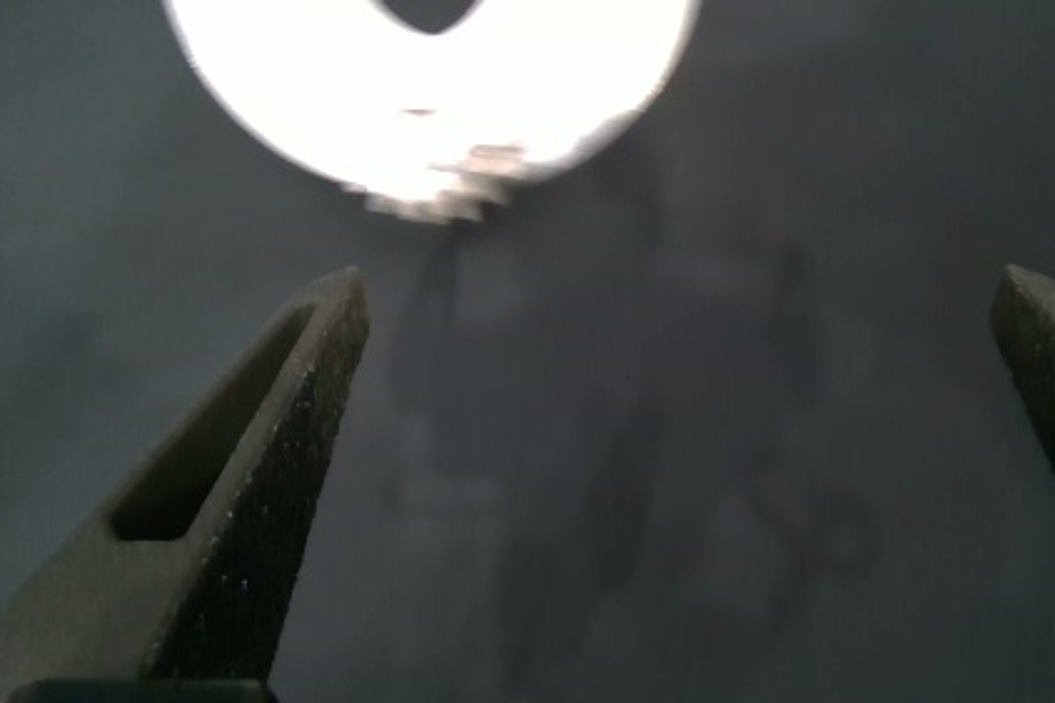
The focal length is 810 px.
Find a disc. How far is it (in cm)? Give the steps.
Position in the image: (270, 53)
Endpoints: (183, 51), (682, 51)
Size in pixels = 682 - 183 = 499 px
True size ~ 14.0 cm
Distance from the camera = focal length * true size / size in pixels = 810 * 14.0 / 499 = 22.7 cm
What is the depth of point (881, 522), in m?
0.259
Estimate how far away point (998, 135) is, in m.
0.233
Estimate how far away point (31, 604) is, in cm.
6.9
